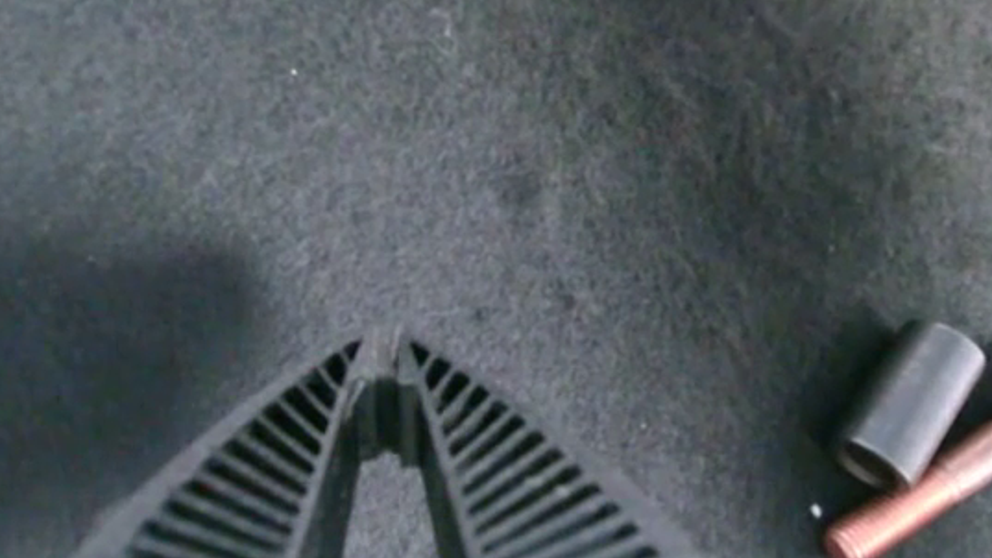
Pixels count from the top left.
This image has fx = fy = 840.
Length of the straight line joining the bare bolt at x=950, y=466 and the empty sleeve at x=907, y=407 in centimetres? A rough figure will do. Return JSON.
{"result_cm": 2}

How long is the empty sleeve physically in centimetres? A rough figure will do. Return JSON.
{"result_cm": 4}

